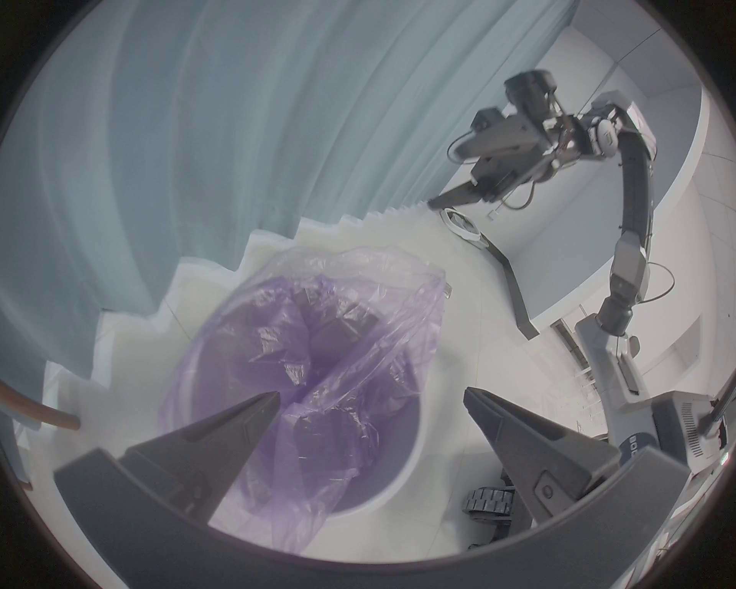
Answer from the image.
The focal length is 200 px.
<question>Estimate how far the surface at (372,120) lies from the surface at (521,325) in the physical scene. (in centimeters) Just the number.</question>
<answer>131.3</answer>
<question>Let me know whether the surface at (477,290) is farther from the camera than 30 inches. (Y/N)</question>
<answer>Y</answer>
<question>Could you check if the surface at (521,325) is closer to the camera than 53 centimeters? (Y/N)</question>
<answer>N</answer>
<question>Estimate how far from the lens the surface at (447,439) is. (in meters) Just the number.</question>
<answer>0.423</answer>
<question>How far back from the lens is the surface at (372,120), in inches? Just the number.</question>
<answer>16.3</answer>
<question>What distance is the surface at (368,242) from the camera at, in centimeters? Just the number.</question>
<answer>78.5</answer>
